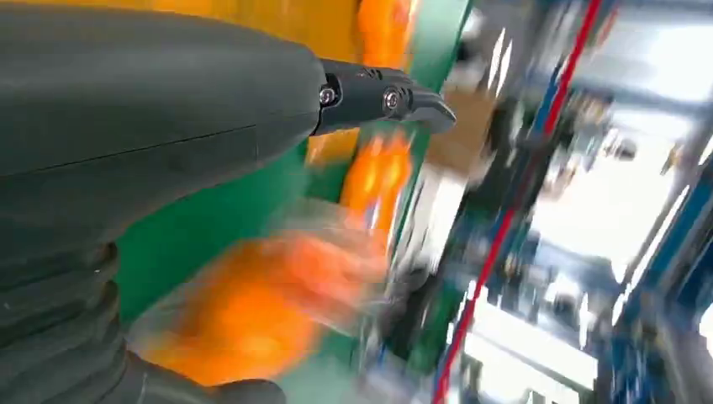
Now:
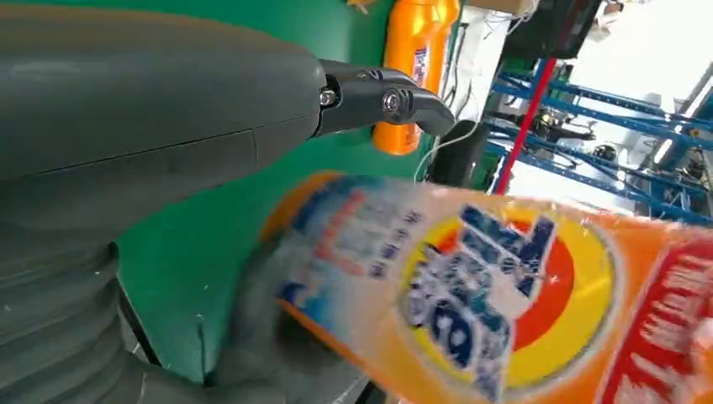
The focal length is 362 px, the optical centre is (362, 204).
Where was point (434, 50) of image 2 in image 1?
[384, 205]
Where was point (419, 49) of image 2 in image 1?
[369, 203]
